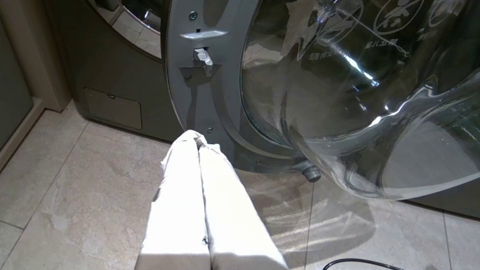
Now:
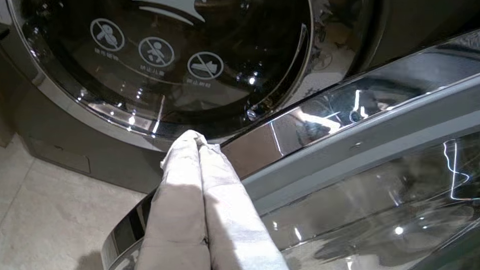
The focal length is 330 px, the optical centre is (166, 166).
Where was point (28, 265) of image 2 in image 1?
[80, 216]
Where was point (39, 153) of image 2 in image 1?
[93, 112]
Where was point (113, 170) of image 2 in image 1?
[166, 118]
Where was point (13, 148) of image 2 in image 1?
[68, 113]
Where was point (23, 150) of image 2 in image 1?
[78, 115]
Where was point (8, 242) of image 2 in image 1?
[62, 195]
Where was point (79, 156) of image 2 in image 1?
[132, 105]
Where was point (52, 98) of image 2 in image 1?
[108, 19]
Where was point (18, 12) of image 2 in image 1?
out of view
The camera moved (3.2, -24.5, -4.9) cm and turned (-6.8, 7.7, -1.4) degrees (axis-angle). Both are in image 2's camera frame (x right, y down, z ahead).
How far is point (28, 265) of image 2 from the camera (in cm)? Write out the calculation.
In image 1: (80, 216)
Lens distortion: small
Corrected for the turn = (80, 216) rotated by (6.8, -7.7, 1.4) degrees = (31, 175)
Disparity in y = 175 - 265 = -90 px
Pixels from centre = 175 - 166 = 9 px
Depth = (focal length · move down - pixels from centre · move ahead) / disparity = (330 · (-24.5) - 9 · (-4.9)) / (-90) = (-8085 - (-44.1)) / (-90) = -8040.9 / (-90) = 89.3 cm
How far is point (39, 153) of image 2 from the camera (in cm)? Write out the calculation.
In image 1: (93, 112)
Lens distortion: small
Corrected for the turn = (93, 112) rotated by (6.8, -7.7, 1.4) degrees = (44, 65)
Disparity in y = 65 - 153 = -88 px
Pixels from centre = 65 - 166 = -101 px
Depth = (focal length · move down - pixels from centre · move ahead) / disparity = (330 · (-24.5) - (-101) · (-4.9)) / (-88) = (-8085 - 494.9) / (-88) = -8579.9 / (-88) = 97.5 cm
